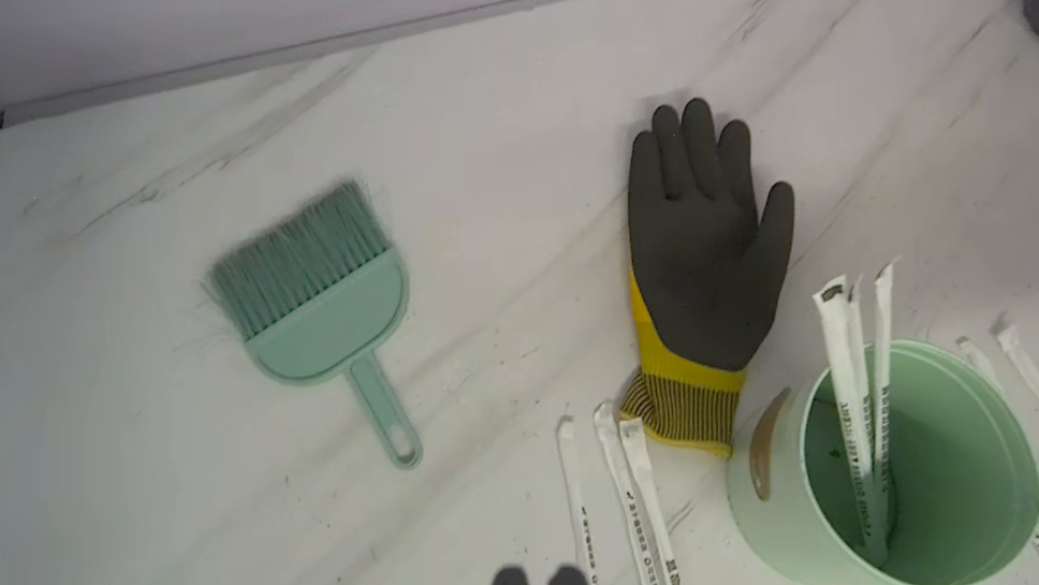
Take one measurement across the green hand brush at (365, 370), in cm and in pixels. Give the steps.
Physical size ≈ 18.9 cm
Endpoints: (276, 225), (420, 459)
Size in pixels = √((420 - 276)² + (459 - 225)²) = 275 px
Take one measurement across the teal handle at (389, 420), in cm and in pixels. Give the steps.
Physical size ≈ 7.8 cm
Endpoints: (357, 356), (413, 465)
Size in pixels = √((413 - 357)² + (465 - 356)²) = 123 px
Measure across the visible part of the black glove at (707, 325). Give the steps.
Physical size ≈ 22.0 cm
Endpoints: (704, 445), (713, 119)
Size in pixels = √((713 - 704)² + (445 - 119)²) = 326 px
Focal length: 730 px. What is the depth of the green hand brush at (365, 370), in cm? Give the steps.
Depth = focal length × physical size / size in pixels = 730 × 18.9 / 275 = 50.2 cm
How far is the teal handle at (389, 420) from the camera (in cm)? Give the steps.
Depth = focal length × physical size / size in pixels = 730 × 7.8 / 123 = 46.3 cm
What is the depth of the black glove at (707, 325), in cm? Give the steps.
Depth = focal length × physical size / size in pixels = 730 × 22.0 / 326 = 49.3 cm
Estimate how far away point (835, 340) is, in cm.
32.7
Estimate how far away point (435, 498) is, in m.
0.466
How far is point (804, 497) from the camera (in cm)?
32.6
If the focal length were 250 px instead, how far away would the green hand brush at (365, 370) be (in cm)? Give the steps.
Depth = focal length × physical size / size in pixels = 250 × 18.9 / 275 = 17.2 cm
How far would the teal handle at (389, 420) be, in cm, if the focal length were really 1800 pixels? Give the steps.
Depth = focal length × physical size / size in pixels = 1800 × 7.8 / 123 = 114.1 cm
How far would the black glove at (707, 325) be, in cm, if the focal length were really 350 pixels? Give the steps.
Depth = focal length × physical size / size in pixels = 350 × 22.0 / 326 = 23.6 cm
